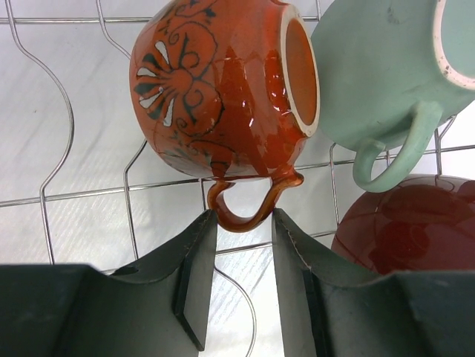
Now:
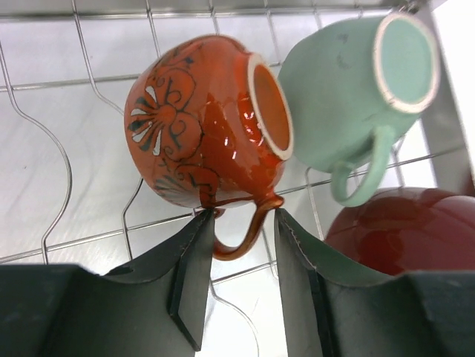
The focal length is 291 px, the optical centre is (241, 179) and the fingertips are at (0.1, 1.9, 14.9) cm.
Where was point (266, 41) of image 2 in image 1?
out of view
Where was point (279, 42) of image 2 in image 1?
out of view
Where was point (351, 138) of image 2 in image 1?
[386, 113]
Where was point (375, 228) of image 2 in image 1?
[397, 219]
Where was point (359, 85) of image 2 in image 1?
[408, 48]
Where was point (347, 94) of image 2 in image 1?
[391, 57]
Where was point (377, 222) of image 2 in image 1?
[401, 212]
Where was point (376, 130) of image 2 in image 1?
[419, 106]
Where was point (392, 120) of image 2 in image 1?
[441, 96]
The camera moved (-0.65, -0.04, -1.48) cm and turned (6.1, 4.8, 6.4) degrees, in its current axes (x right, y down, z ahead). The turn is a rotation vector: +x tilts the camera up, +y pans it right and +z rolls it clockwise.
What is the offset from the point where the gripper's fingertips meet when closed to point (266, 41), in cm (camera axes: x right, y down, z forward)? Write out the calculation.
Same point in image 1: out of view, so can't triangulate
Depth by eye ~ 19.7 cm
Right of the camera = (x - centre x) * depth / focal length = (266 - 241) * 19.7 / 291 = 1.7 cm
Down from the camera = (y - centre y) * depth / focal length = (41 - 179) * 19.7 / 291 = -9.3 cm
From the fingertips = (right, down, depth) - fingertips = (1.7, -9.3, 19.7) - (0.1, 1.9, 14.9) = (1.6, -11.2, 4.8) cm
If I closed now, would that point be between the fingertips? no
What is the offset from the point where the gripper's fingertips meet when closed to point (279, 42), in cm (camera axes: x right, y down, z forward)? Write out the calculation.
Same point in image 1: out of view, so can't triangulate
Depth by eye ~ 19.5 cm
Right of the camera = (x - centre x) * depth / focal length = (279 - 241) * 19.5 / 291 = 2.5 cm
Down from the camera = (y - centre y) * depth / focal length = (42 - 179) * 19.5 / 291 = -9.2 cm
From the fingertips = (right, down, depth) - fingertips = (2.5, -9.2, 19.5) - (0.1, 1.9, 14.9) = (2.4, -11.1, 4.6) cm
If I closed now, would that point be between the fingertips? no
